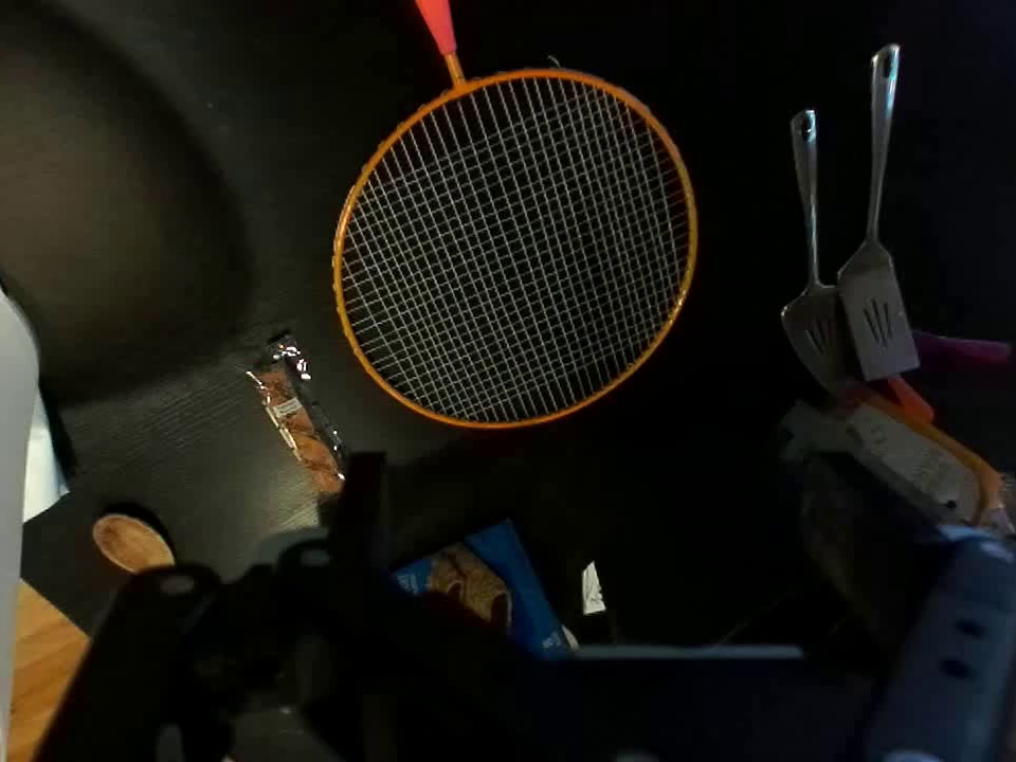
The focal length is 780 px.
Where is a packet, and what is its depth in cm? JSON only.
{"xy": [301, 427], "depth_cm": 64.2}
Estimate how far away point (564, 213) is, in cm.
60.2
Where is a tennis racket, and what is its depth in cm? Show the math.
Position in the image: (515, 250)
Edges: (454, 426), (578, 72)
Size in pixels = sqrt((578 - 454)^2 + (426 - 72)^2) = 375 px
True size: about 29.7 cm
Distance from the camera = focal length * true size / size in pixels = 780 * 29.7 / 375 = 61.8 cm
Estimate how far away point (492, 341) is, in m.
0.642
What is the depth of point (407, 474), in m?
0.693
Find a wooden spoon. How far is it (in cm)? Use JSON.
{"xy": [133, 542], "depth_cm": 65.0}
